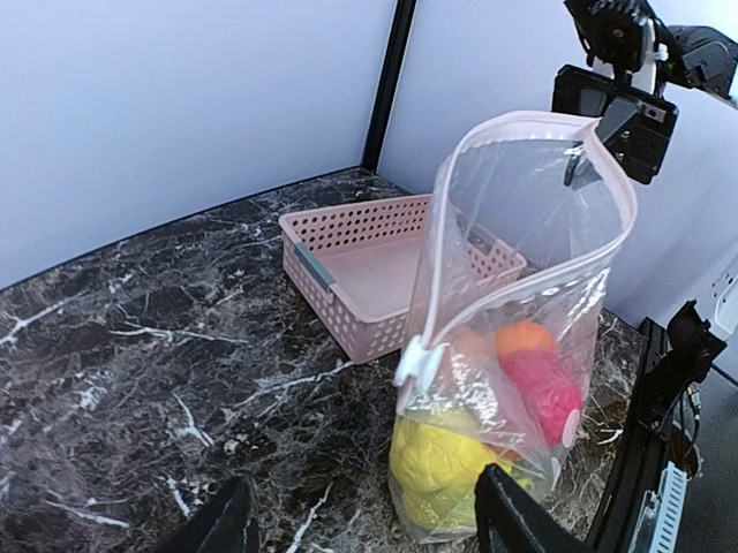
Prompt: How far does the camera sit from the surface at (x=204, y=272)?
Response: About 0.510 meters.

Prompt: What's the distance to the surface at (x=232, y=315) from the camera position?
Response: About 0.462 meters.

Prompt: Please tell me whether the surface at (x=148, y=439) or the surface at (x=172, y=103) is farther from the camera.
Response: The surface at (x=172, y=103).

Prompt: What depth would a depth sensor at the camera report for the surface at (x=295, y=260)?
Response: About 0.498 meters.

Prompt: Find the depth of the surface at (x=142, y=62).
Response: About 0.435 meters.

